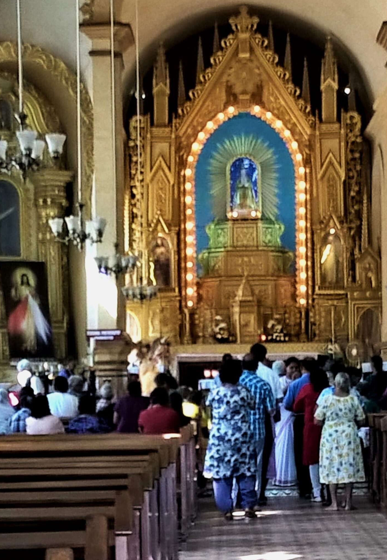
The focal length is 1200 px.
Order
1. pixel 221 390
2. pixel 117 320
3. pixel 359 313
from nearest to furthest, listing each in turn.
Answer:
pixel 221 390
pixel 117 320
pixel 359 313

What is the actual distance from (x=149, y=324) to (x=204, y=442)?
8.66 m

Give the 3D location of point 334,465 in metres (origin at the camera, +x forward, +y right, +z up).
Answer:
(11.15, 1.31, -1.72)

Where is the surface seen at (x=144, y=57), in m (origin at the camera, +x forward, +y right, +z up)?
(24.14, -0.99, 4.50)

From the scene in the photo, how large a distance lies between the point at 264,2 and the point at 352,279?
19.4 ft

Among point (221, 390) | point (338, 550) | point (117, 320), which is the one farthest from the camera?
point (117, 320)

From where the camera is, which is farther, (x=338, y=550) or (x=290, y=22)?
(x=290, y=22)

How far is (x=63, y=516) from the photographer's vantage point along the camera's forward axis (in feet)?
14.7

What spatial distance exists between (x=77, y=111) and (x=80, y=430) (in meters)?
8.58

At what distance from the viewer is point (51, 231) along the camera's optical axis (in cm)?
1908

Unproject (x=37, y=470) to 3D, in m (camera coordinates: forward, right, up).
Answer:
(6.32, -0.82, -1.00)

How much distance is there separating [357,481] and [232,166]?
13.9m

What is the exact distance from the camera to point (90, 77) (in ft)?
60.7

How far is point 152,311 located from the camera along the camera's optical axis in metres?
23.6

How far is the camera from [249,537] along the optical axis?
9.73 meters

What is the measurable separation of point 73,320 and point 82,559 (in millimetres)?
15553

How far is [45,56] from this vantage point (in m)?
18.5

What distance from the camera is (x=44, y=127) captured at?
61.9 ft

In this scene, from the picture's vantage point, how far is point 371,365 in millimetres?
16151

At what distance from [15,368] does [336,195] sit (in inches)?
325

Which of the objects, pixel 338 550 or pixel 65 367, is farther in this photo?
pixel 65 367

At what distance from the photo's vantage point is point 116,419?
11105 millimetres

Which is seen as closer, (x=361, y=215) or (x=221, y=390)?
(x=221, y=390)
